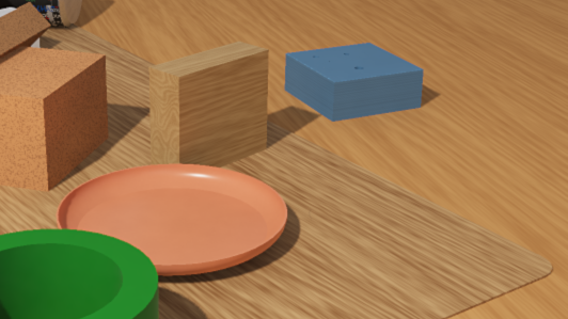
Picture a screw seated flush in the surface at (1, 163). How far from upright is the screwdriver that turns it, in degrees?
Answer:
90 deg.
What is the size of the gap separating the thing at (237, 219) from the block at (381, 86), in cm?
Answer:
15.7 centimeters.
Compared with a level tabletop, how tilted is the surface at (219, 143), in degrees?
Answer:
90 deg.
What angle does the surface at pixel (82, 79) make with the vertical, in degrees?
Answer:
1 deg.
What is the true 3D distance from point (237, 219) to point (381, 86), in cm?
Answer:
23.0 centimeters.
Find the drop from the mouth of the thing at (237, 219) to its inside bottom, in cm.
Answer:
1.2 centimeters.
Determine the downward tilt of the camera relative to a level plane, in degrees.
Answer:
23 deg.
